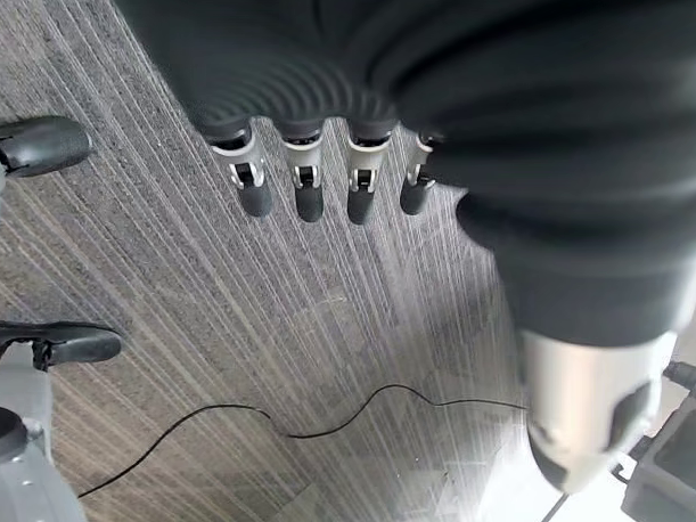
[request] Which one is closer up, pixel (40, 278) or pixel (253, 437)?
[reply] Pixel (40, 278)
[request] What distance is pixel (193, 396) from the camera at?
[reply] 73.1 cm
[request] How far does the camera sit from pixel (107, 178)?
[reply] 54.0 cm
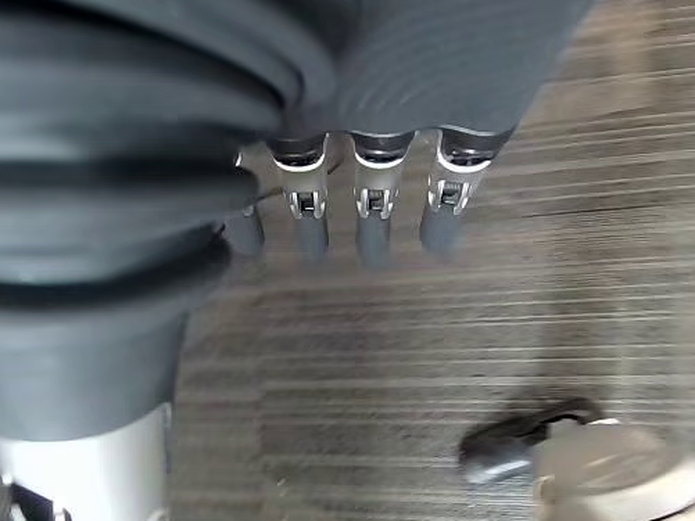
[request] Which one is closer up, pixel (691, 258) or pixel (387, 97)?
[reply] Pixel (387, 97)
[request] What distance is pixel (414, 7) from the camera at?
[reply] 7.0 cm
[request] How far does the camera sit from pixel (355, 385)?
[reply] 59.5 cm
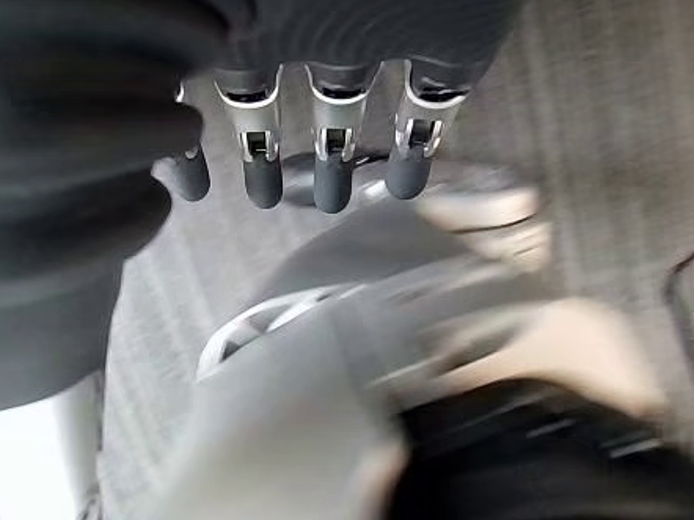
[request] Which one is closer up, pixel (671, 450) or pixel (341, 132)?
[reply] Pixel (671, 450)
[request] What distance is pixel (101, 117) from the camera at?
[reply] 5.0 cm
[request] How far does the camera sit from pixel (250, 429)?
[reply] 17.2 cm
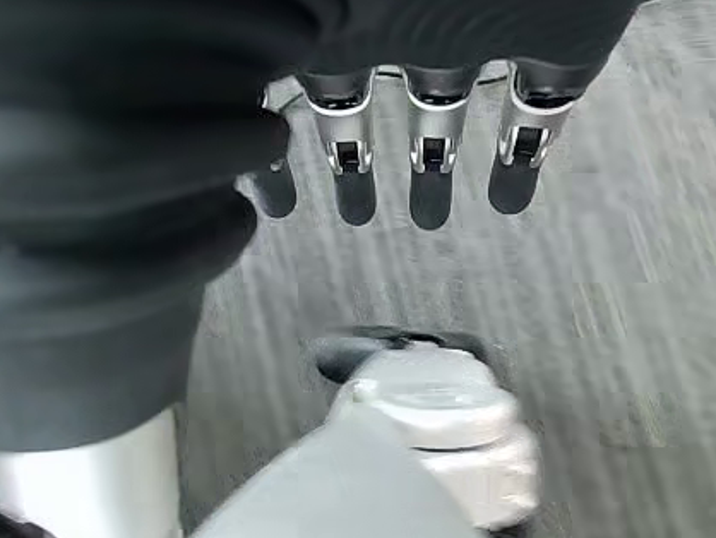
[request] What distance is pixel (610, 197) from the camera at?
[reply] 62.7 cm
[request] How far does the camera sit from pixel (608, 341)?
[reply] 61.2 cm
